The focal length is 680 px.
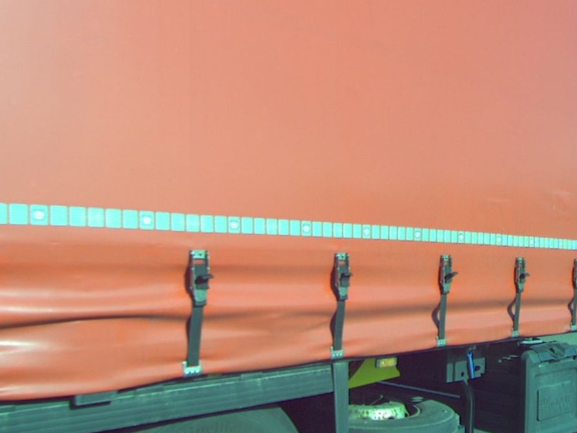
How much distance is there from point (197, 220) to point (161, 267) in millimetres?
286

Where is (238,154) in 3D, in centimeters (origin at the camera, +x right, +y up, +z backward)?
(-17, 19, -223)

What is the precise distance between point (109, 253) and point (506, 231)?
189cm

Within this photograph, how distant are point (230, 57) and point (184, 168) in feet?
1.35

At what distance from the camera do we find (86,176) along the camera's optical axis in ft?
7.68

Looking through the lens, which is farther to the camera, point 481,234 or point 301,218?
point 481,234

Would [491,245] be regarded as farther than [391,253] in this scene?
Yes

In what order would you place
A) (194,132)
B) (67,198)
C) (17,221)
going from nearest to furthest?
1. (17,221)
2. (194,132)
3. (67,198)

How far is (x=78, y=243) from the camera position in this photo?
2245mm

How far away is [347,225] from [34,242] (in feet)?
4.25

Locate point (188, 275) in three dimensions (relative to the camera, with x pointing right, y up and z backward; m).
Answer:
(-0.31, -0.17, -2.08)

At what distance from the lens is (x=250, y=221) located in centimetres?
287

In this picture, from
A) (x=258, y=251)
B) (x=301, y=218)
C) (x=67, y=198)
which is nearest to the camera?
(x=67, y=198)

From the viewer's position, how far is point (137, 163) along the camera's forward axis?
245 centimetres

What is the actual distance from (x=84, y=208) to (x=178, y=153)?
0.33 meters

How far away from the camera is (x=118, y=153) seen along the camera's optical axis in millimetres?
2424

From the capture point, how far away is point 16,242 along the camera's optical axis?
2.14 metres

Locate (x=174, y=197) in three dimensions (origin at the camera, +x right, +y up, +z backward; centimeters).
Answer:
(-39, 6, -226)

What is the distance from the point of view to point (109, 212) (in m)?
2.13

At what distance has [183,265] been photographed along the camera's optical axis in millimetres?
2078

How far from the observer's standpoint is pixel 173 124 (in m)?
2.07

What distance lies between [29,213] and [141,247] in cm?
39

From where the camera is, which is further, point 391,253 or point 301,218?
point 391,253
